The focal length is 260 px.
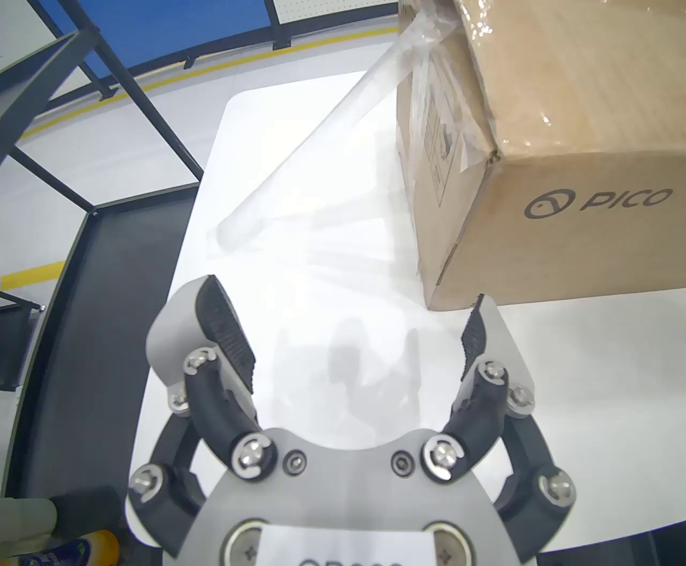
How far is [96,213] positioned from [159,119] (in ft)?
1.28

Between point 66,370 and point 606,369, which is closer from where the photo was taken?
point 606,369

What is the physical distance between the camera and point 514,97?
0.296ft

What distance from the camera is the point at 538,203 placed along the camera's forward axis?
10.7cm

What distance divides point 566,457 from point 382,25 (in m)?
2.53

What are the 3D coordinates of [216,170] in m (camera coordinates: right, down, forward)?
(-0.185, -0.159, 0.353)

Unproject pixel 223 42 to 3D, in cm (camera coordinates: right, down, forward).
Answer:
(-93.3, -180.9, 179.6)

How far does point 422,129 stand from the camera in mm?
175

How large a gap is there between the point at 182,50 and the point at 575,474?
286.8 centimetres

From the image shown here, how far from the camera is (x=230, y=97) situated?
62.13 inches

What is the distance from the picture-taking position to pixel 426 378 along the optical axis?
20.9 centimetres

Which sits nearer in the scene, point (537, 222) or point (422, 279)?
point (537, 222)

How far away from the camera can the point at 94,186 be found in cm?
137.2

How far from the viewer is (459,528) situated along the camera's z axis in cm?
4.7

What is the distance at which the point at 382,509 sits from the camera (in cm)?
5.0

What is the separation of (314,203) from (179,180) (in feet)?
4.50

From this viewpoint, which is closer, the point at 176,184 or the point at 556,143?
the point at 556,143
